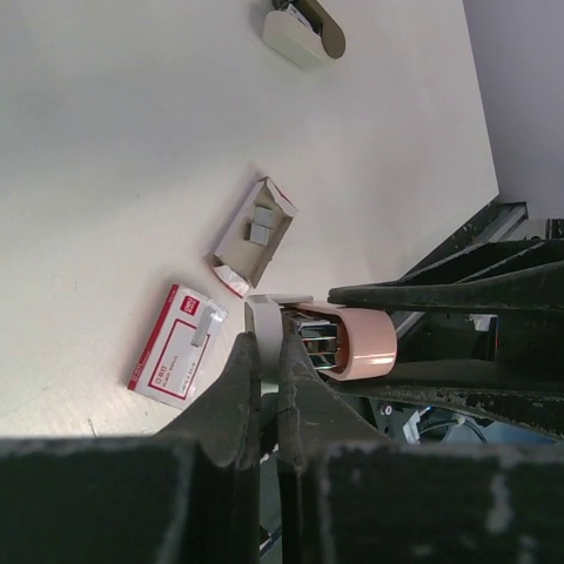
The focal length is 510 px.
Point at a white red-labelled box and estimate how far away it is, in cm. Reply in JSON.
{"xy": [186, 328], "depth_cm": 30.4}
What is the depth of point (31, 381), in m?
0.258
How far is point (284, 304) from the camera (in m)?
0.166
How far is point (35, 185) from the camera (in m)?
0.258
